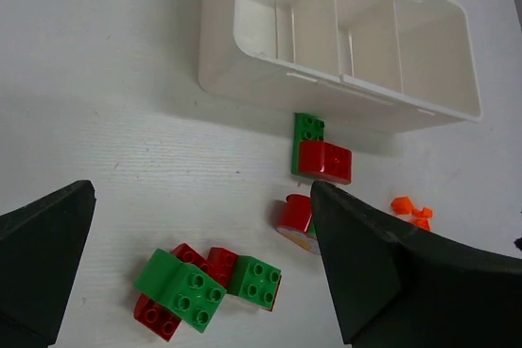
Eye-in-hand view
Not the length, the width: how wide is the green brick at (253, 282)? Answer: My estimate is 3.6 cm.
How far does the camera sit from the green brick at (253, 282)? Answer: The camera is 28.0 cm from the green brick at (253, 282).
